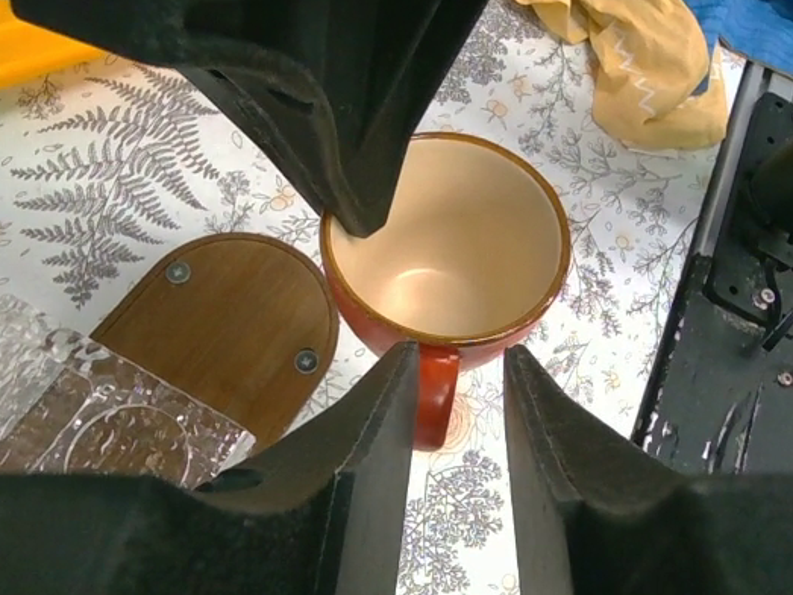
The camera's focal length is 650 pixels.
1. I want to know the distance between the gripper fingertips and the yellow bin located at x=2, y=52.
Right now, the yellow bin located at x=2, y=52 is 13.0 in from the gripper tips.
